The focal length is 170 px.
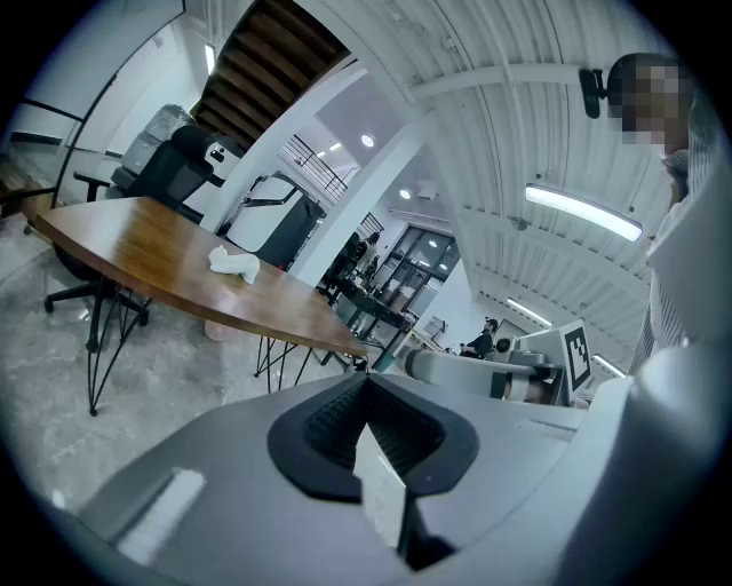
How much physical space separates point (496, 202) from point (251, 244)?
121.68 inches

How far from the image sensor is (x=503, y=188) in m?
1.66

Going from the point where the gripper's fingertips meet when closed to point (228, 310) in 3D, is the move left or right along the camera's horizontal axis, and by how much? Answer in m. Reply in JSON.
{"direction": "left", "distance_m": 0.308}

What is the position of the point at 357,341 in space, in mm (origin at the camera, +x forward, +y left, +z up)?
(680, 33, -206)

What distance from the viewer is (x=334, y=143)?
219.41 inches

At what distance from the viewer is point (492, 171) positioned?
5.106ft

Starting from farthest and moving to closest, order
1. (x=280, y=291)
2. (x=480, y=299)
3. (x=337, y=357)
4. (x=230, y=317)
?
(x=480, y=299) → (x=337, y=357) → (x=280, y=291) → (x=230, y=317)

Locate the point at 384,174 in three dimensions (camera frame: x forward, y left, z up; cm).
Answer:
(141.6, -17.9, 108.0)

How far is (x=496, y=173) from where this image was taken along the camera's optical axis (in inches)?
60.10

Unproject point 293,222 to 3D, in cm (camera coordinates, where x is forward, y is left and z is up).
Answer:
(157.9, 71.8, 68.1)

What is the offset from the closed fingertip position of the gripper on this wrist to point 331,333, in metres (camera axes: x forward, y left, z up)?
(0.479, 0.129, -0.097)

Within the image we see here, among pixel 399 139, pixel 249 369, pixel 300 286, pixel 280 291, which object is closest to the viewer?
pixel 280 291

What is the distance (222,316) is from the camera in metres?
0.30

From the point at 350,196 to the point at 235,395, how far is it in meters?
1.70

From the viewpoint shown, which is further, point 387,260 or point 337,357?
point 387,260

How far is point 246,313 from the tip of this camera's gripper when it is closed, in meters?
0.39

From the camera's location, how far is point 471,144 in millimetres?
1432

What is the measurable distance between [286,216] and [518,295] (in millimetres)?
5184

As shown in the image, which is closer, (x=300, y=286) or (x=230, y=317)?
(x=230, y=317)

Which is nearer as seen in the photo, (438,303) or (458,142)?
(458,142)

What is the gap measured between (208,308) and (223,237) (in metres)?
1.64

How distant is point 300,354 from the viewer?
1.62 meters

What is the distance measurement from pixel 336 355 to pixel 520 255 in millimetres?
3502

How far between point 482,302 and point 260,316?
6324 mm

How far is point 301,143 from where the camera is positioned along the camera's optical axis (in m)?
5.15

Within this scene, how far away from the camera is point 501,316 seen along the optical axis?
15.228 feet

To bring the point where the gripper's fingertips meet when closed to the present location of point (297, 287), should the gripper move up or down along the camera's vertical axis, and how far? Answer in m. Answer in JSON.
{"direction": "up", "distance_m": 0.069}
